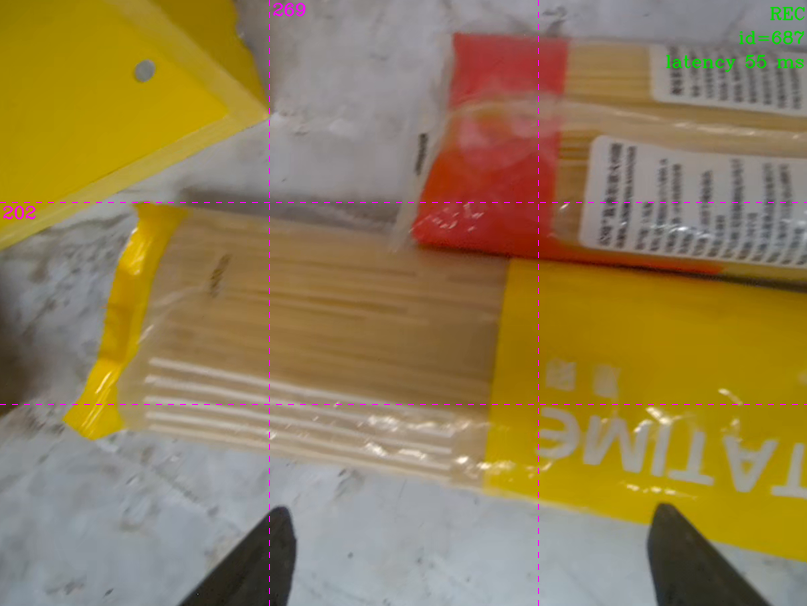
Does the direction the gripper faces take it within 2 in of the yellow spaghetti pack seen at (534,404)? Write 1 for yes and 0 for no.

1

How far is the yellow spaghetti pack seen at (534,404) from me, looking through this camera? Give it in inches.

5.4

